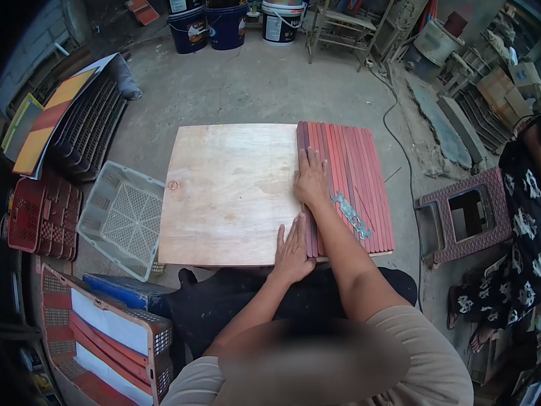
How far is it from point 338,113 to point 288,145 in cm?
66.4

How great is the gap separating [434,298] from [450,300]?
0.14 meters

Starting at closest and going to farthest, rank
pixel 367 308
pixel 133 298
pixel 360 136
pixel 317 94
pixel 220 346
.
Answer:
pixel 367 308 < pixel 220 346 < pixel 133 298 < pixel 360 136 < pixel 317 94

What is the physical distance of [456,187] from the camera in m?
0.62

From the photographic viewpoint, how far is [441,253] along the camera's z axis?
2.232ft

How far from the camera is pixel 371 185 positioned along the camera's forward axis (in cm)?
50.3

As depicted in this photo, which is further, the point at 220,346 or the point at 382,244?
the point at 382,244

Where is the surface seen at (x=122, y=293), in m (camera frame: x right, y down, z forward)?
(-0.419, 0.242, 0.427)

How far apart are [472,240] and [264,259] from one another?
81.0 centimetres

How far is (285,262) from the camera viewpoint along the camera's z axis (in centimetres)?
41.7

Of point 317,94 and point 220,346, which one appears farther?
point 317,94

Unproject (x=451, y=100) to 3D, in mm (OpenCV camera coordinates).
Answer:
(1410, -845, 1023)

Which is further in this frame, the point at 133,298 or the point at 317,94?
the point at 317,94

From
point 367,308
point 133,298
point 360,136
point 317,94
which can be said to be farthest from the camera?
point 317,94

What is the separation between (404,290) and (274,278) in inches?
10.68

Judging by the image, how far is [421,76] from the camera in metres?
1.14

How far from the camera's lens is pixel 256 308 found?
13.89 inches

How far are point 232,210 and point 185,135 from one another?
28.2 cm

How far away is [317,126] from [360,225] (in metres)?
0.30

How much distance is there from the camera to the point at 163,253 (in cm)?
44.8

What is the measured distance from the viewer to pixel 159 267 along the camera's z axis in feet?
2.33

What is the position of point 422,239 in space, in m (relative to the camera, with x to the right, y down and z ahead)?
(0.752, 0.181, 0.821)

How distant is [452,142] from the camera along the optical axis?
975 mm
